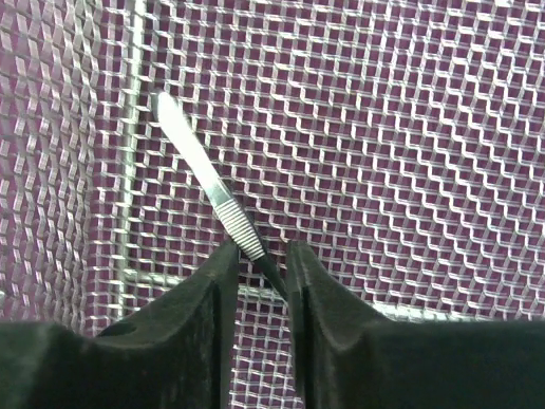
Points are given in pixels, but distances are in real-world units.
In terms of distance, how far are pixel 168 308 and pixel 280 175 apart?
0.073 meters

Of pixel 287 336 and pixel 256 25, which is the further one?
pixel 287 336

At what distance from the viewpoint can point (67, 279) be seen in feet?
0.454

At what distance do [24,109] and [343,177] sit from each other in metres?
0.099

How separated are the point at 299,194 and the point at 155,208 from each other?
5.3 cm

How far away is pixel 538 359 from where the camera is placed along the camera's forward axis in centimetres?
3.2

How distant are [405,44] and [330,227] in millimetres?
68

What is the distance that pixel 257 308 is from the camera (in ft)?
0.528

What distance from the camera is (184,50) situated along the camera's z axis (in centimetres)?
13.9

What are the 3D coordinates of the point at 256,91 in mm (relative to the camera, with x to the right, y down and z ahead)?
(-6, -39, 142)

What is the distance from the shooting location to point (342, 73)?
13.9 cm

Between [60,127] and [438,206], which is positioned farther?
[438,206]

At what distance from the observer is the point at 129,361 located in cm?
5.8

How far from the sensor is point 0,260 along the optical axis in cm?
10.3

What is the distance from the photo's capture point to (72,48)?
12.2 centimetres

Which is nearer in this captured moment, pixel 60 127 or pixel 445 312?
pixel 60 127

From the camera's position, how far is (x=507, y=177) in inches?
5.74

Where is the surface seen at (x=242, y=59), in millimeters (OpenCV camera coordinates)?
(-10, -49, 140)

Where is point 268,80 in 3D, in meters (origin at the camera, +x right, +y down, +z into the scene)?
(-0.001, -0.042, 0.141)

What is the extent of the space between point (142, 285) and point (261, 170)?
0.064 meters

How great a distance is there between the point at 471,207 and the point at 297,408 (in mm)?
105
